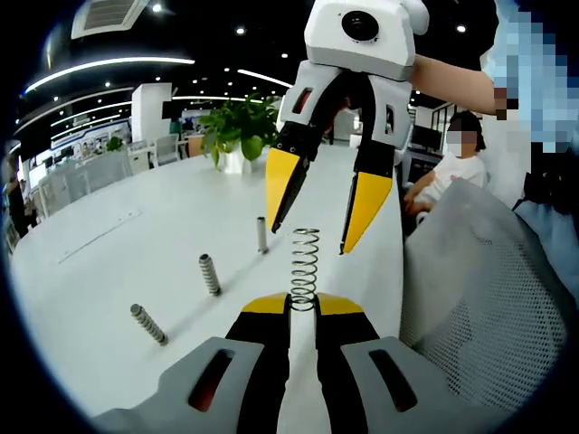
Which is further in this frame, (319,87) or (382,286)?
(382,286)

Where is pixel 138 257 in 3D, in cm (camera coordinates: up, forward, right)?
(-8.0, 24.2, -27.5)

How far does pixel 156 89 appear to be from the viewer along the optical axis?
331.9cm

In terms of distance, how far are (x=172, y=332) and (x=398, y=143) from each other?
0.272 meters

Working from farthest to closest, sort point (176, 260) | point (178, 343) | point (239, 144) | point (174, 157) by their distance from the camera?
point (174, 157) → point (239, 144) → point (176, 260) → point (178, 343)

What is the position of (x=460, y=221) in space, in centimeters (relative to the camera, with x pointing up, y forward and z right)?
(-1.4, 19.1, 22.2)

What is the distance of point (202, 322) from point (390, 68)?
291 mm

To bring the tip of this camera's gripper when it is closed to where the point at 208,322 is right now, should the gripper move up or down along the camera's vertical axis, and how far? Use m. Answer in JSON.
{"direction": "down", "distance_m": 0.064}

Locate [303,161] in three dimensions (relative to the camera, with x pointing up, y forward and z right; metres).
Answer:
(0.032, 0.119, 0.004)

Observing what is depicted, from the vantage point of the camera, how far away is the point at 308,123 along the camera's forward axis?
118 millimetres

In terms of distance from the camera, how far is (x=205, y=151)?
70.9 cm

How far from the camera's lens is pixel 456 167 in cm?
76.2

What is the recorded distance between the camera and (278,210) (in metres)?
0.121

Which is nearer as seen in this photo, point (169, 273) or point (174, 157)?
point (169, 273)

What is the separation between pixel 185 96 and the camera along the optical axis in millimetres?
4518

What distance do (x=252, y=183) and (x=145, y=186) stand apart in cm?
45.8

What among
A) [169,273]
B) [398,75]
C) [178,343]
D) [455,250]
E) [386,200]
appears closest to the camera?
[398,75]

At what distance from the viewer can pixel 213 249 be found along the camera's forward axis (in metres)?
0.291

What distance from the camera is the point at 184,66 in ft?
10.432

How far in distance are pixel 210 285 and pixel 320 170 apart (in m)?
0.672

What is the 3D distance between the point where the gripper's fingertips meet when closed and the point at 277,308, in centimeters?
3.2

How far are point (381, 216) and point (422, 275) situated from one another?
21.5 centimetres

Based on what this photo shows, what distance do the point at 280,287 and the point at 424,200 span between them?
102.3 centimetres

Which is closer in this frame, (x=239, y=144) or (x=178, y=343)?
(x=178, y=343)

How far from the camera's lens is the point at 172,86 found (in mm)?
3857

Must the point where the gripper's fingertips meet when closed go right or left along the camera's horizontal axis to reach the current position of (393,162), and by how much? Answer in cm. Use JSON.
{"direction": "right", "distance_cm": 5.7}

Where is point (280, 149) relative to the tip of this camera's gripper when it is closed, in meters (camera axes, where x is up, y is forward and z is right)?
(0.099, 0.006, -0.015)
